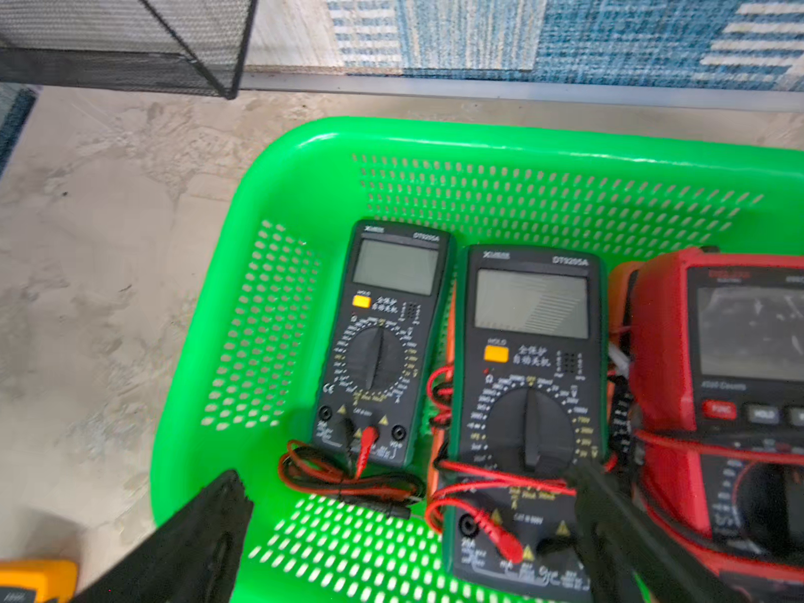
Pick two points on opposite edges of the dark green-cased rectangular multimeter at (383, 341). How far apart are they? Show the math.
Real size ≈ 7.7 cm
Edge pixels: (333, 331), (432, 352)
Size in the image = √((432 − 333)² + (352 − 331)²) = 101 px
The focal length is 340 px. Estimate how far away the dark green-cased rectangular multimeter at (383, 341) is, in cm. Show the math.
Depth = focal length × real size / size in the image = 340 × 7.7 / 101 = 25.9 cm
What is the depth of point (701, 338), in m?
0.151
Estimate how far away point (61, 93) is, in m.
0.427
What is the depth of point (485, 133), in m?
0.203
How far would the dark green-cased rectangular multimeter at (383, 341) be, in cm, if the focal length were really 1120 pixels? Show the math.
Depth = focal length × real size / size in the image = 1120 × 7.7 / 101 = 85.4 cm
